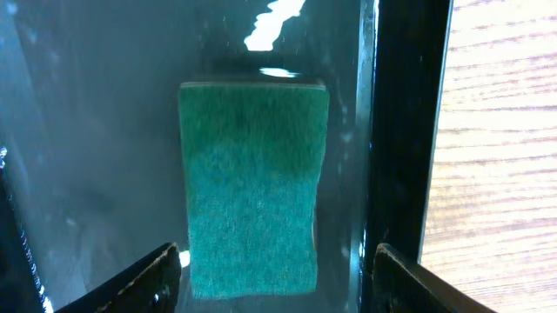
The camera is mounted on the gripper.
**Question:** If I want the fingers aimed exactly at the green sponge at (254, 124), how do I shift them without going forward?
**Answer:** Left: 0.8 cm; up: 3.8 cm

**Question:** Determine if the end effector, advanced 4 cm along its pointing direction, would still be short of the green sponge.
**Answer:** No

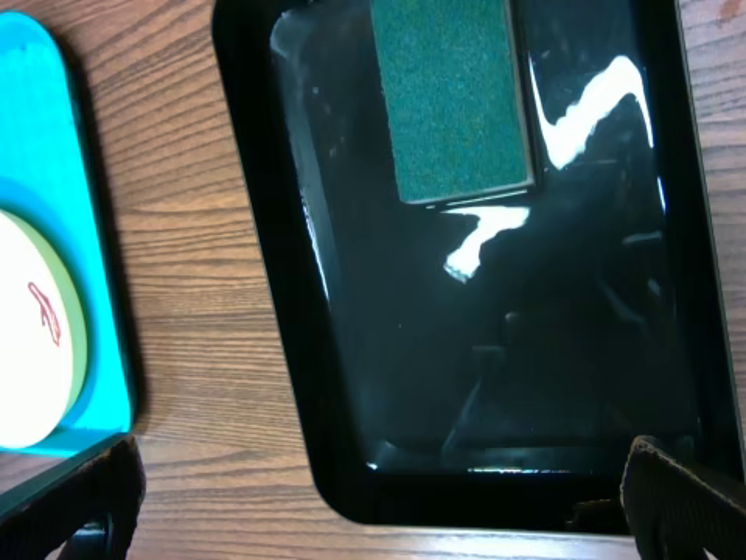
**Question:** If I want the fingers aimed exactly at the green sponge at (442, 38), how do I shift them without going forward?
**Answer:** Right: 2.4 cm; up: 7.5 cm

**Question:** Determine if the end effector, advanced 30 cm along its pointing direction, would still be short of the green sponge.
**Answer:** No

